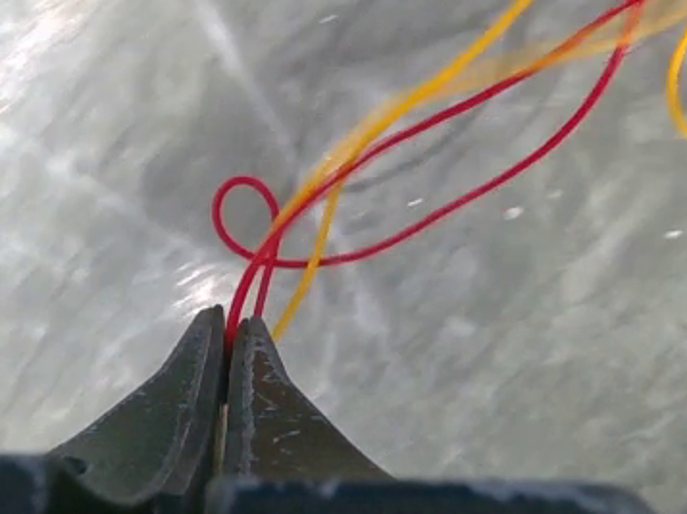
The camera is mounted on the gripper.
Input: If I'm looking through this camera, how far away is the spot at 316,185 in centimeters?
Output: 18.8
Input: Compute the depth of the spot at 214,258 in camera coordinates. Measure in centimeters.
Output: 19.1
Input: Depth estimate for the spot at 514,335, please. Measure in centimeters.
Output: 21.1
